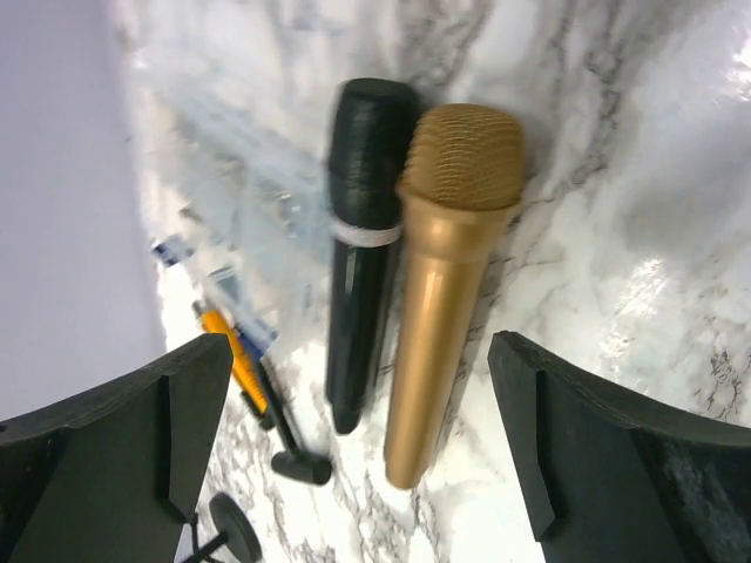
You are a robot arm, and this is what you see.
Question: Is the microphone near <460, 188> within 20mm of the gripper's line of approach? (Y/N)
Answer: N

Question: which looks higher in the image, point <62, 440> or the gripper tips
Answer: the gripper tips

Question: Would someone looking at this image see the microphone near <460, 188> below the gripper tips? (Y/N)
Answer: N

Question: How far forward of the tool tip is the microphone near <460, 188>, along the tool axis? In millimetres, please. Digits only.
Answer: 56

